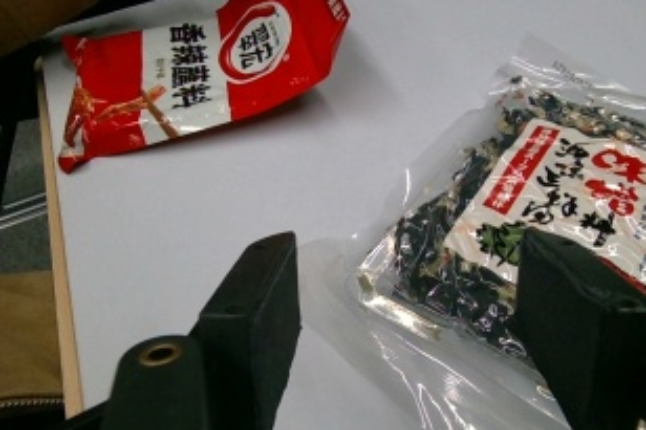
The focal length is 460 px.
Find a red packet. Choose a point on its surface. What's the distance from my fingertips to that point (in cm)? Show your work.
Where the fingertips would meet: at (406, 259), depth ≈ 11.2 cm
Red packet: at (175, 80), depth ≈ 33.0 cm
Forward = object depth − fingertip depth = 33.0 − 11.2 = 21.8 cm
Right of the fingertips ≈ -15.1 cm
Down from the fingertips ≈ -11.7 cm
Total distance = √(forward² + right² + down²) = √(21.8² + (-15.1)² + (-11.7)²) = 29.0 cm
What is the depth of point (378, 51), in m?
0.362
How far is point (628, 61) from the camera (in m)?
0.332
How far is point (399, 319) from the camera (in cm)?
21.3
